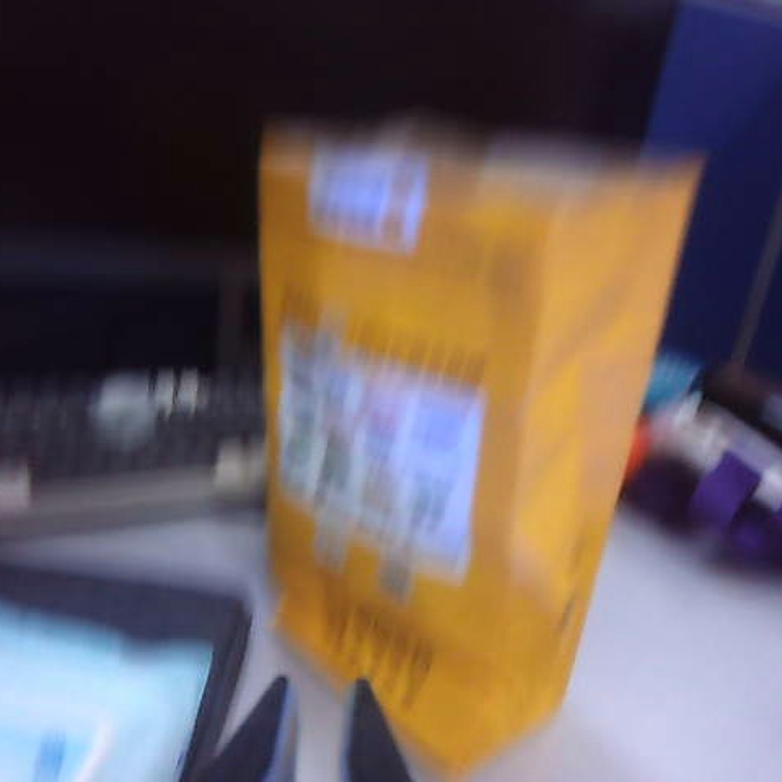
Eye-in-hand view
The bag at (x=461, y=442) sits 202 millimeters from the gripper's fingertips.
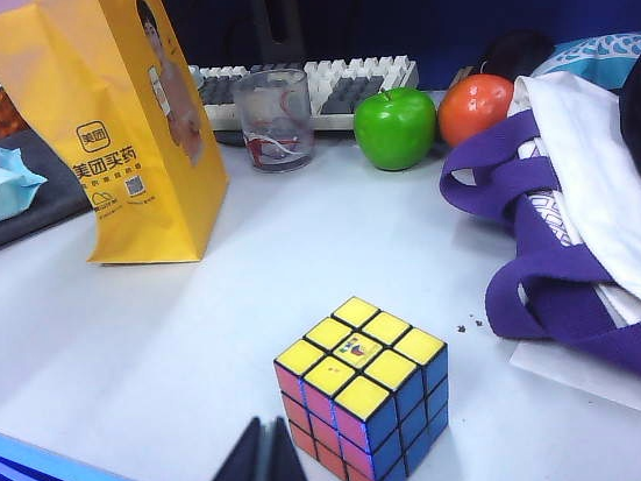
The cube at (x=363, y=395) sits 133 millimeters from the gripper's fingertips.
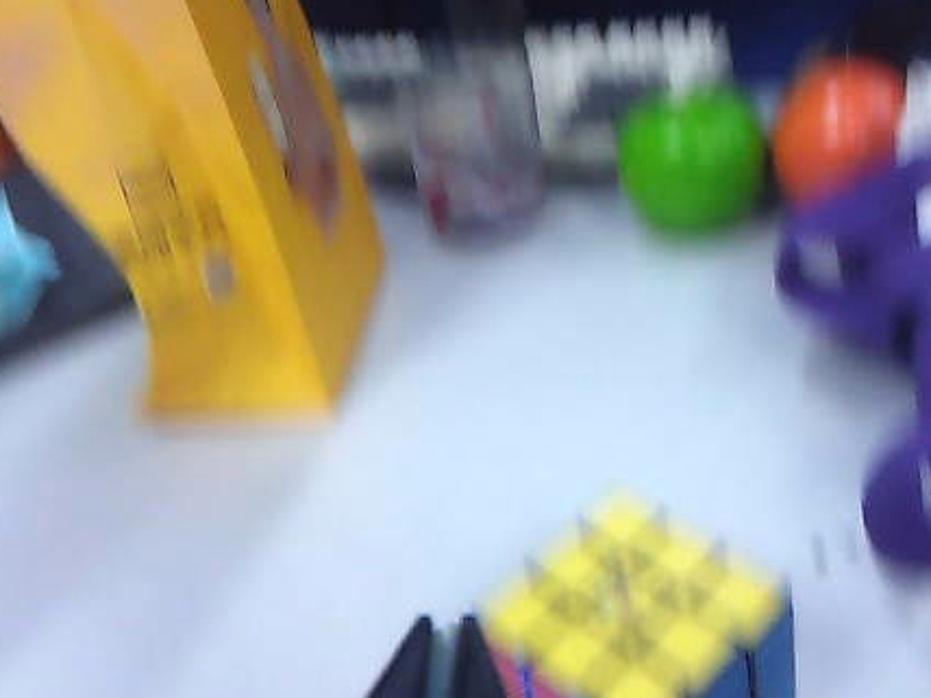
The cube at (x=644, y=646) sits 154 millimeters from the gripper's fingertips.
